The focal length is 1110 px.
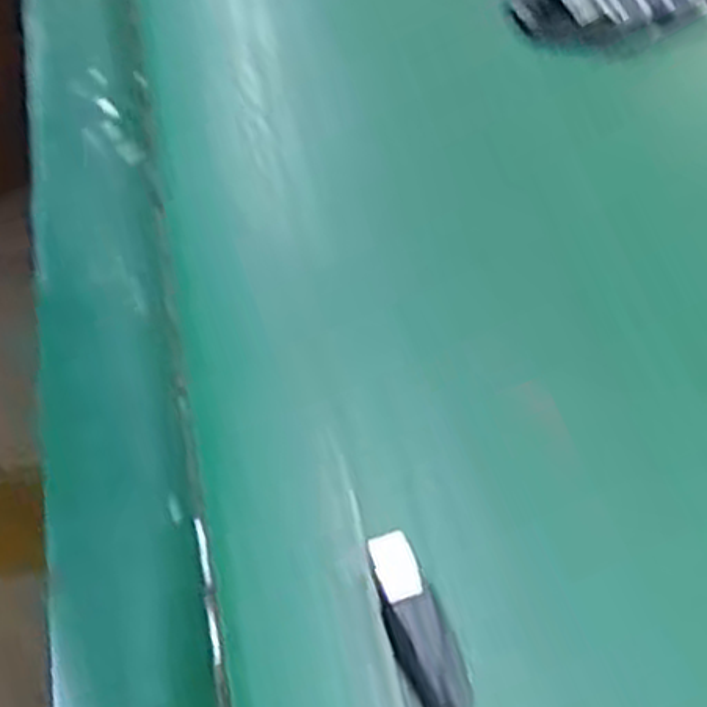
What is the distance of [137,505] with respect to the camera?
0.38m

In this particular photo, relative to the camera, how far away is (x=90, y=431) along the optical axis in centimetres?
39.6

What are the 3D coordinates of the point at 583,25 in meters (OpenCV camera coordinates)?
(0.107, -0.152, 0.522)

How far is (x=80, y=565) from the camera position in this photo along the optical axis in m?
0.37

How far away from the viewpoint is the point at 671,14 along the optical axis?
52.8 centimetres

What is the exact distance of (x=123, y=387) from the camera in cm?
40.4

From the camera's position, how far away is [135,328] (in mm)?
417

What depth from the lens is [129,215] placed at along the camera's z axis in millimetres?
438

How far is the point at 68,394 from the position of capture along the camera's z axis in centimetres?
40.5

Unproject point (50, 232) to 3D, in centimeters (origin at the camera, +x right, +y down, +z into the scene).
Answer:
(-12.1, -4.7, 43.6)

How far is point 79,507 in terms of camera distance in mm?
380

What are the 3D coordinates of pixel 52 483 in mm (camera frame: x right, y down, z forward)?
(-104, 45, 386)
